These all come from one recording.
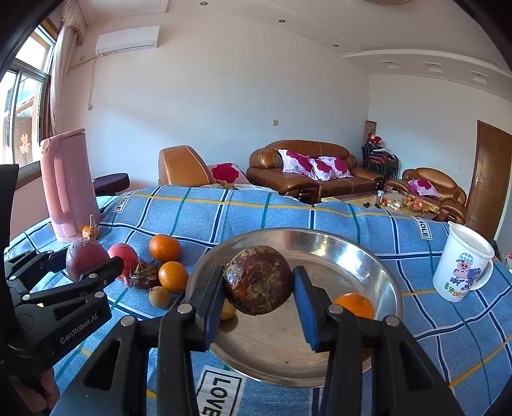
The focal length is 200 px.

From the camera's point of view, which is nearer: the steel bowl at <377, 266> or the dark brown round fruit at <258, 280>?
the dark brown round fruit
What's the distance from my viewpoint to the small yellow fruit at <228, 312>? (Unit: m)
about 0.18 m
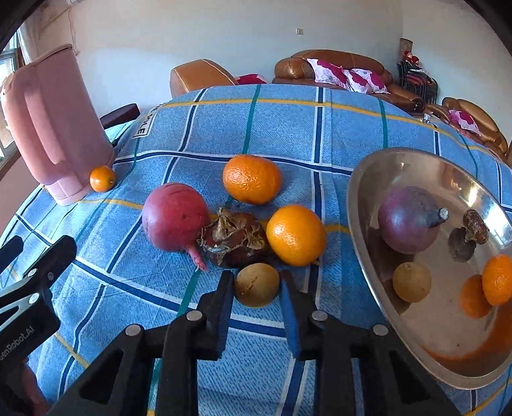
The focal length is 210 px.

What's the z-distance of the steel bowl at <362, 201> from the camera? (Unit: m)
about 0.14 m
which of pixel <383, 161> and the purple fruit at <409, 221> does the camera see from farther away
pixel <383, 161>
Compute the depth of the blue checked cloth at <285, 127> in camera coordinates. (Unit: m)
about 0.21 m
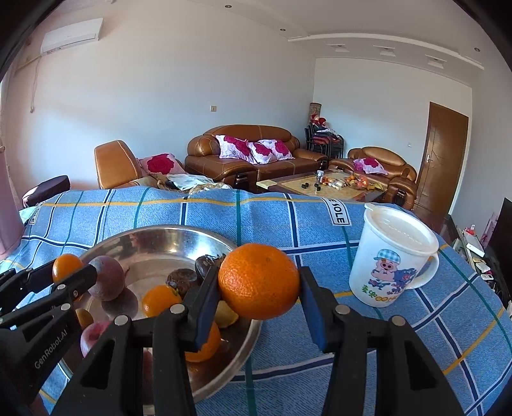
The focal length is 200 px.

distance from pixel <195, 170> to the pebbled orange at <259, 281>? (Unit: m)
about 2.34 m
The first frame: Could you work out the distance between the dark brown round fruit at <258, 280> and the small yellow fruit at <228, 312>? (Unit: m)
about 0.10 m
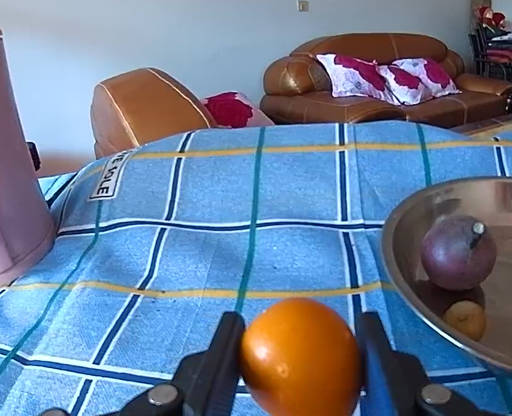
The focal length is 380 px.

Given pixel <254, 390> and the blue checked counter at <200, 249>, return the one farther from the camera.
the blue checked counter at <200, 249>
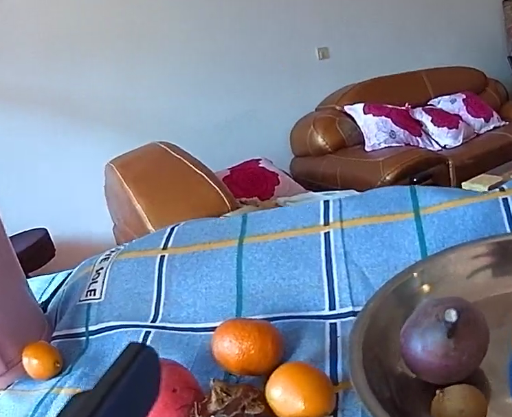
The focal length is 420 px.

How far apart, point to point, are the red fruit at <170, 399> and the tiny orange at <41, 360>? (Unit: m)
about 0.17 m
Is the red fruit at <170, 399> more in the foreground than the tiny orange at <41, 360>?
yes
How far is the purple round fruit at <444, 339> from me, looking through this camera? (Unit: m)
about 0.20 m
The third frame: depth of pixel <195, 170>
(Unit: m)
about 2.22 m
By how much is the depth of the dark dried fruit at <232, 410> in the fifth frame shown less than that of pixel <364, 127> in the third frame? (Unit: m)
3.00 m
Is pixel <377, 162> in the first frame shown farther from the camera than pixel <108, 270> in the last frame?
yes
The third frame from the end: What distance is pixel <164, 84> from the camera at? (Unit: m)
about 1.80 m
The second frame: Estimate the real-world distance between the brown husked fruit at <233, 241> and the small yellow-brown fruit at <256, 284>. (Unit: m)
about 0.03 m
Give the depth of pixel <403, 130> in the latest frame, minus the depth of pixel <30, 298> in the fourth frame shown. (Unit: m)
2.02 m
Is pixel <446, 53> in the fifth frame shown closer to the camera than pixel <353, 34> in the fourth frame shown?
no
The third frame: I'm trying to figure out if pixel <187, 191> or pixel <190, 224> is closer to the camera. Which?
pixel <190, 224>
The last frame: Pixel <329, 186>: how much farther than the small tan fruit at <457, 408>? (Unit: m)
about 2.17 m
